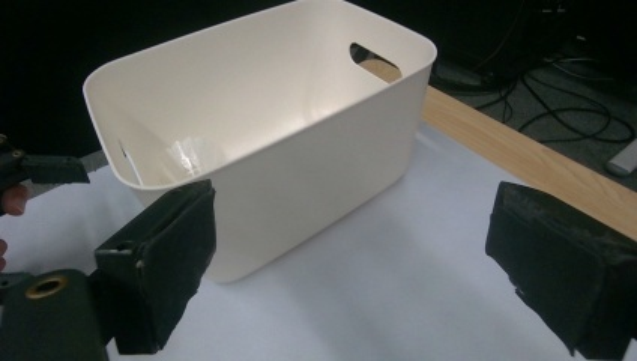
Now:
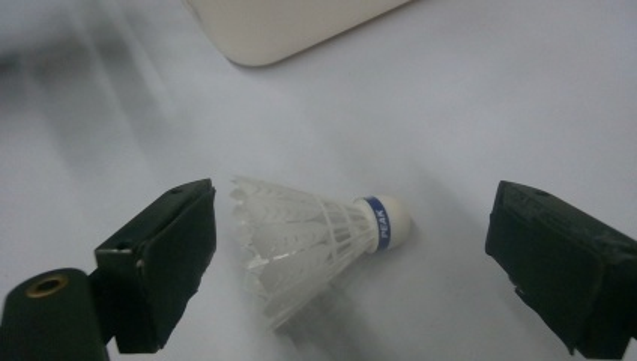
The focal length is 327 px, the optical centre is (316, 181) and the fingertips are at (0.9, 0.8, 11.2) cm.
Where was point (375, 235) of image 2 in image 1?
out of view
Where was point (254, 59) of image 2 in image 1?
[232, 280]
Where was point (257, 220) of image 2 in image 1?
out of view
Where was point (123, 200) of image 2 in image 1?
out of view
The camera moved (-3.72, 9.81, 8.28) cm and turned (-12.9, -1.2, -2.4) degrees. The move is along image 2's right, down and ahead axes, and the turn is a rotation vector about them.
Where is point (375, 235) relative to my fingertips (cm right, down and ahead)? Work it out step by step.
In image 1: out of view, so can't triangulate
Estimated depth ≈ 14.1 cm
Right of the camera = (x − centre x) × depth ÷ focal length = (375 − 316) × 14.1 ÷ 327 = 2.5 cm
Down from the camera = (y − centre y) × depth ÷ focal length = (235 − 181) × 14.1 ÷ 327 = 2.3 cm
Offset = (right, down, depth) − fingertips = (2.5, 2.3, 14.1) − (0.9, 0.8, 11.2) = (1.6, 1.5, 2.9) cm
Between the fingers? no
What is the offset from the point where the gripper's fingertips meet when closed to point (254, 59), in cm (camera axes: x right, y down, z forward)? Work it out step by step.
In image 1: (232, 280)
Lens distortion: small
With the camera's turn undone = (232, 280) rotated by (12.9, 1.2, 2.4) degrees = (240, 200)
Disparity in y = 200 − 59 = 141 px
Pixels from centre = 200 − 181 = 19 px
Depth = (focal length × move down − pixels from centre × move ahead) ÷ disparity = (327 × 9.81 − 19 × 8.28) ÷ 141 = (3207.87 − 157.32) ÷ 141 = 3050.55 ÷ 141 = 21.6 cm
Right of the camera = (x − centre x) × depth ÷ focal length = (254 − 316) × 21.6 ÷ 327 = -4.1 cm
Down from the camera = (y − centre y) × depth ÷ focal length = (59 − 181) × 21.6 ÷ 327 = -8.1 cm
Offset = (right, down, depth) − fingertips = (-4.1, -8.1, 21.6) − (0.9, 0.8, 11.2) = (-5.0, -8.9, 10.4) cm
Between the fingers? no
